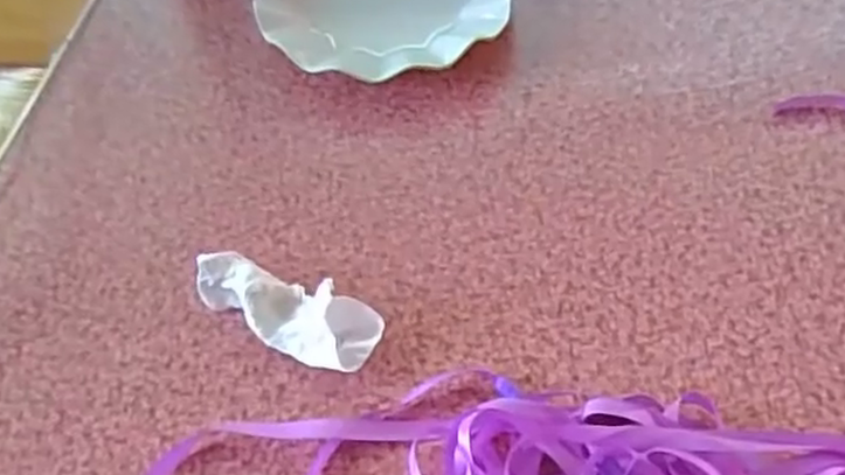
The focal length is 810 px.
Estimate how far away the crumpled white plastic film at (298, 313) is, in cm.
43.6
